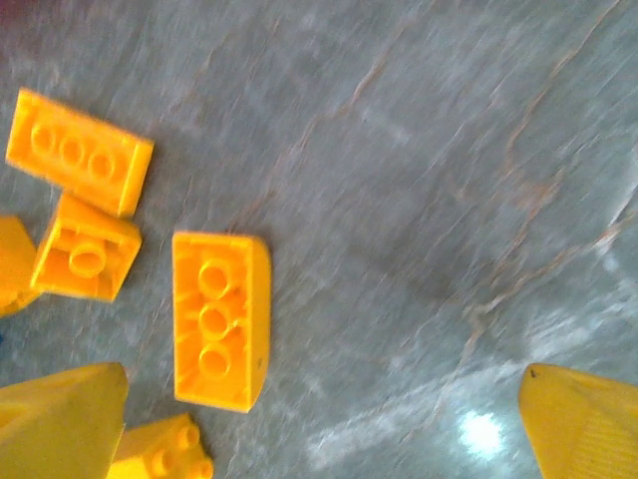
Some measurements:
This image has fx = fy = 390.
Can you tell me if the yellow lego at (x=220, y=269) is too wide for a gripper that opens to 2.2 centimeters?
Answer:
yep
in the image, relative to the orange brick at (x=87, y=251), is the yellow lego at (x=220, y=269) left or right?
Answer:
right
